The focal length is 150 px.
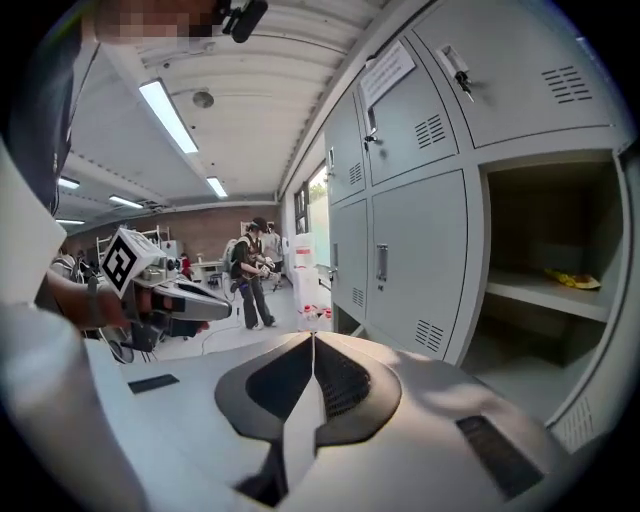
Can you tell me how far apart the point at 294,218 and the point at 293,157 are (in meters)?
1.767

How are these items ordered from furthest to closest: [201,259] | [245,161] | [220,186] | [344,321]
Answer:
[201,259], [220,186], [245,161], [344,321]

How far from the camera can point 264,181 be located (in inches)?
137.06

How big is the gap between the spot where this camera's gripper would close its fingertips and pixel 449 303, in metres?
0.303

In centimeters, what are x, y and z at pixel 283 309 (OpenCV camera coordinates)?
(-62.4, 93.9, 257.3)

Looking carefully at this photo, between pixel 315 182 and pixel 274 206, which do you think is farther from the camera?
pixel 274 206

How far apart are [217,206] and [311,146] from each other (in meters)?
3.188

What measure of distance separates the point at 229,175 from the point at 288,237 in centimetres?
209.0

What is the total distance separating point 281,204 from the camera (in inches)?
168.78

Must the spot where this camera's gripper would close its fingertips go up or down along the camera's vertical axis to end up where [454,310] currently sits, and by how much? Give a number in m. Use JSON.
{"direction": "down", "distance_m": 0.053}

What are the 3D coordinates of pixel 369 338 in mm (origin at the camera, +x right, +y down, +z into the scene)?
(181, 291, 486)

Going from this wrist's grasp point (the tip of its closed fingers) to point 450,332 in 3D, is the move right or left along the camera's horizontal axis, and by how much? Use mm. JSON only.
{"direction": "right", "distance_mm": 277}

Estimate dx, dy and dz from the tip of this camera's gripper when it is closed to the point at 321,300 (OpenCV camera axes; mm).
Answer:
(47, 560, 1961)

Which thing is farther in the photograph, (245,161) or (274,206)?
(274,206)

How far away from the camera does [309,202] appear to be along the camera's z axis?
3184 millimetres

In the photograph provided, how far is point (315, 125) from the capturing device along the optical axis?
1.544 meters

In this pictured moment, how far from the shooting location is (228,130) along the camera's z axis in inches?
59.65

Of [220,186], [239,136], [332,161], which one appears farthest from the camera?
[220,186]

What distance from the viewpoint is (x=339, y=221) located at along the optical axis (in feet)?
2.092

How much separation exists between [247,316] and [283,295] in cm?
129.9

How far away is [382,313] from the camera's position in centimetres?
42.8

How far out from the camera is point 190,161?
5.600 ft

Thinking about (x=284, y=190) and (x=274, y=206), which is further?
(x=274, y=206)

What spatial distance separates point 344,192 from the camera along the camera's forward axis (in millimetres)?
573

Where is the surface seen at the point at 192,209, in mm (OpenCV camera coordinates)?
(-3481, -1306, 3375)

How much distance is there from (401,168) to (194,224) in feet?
16.113

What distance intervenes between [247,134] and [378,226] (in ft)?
7.953
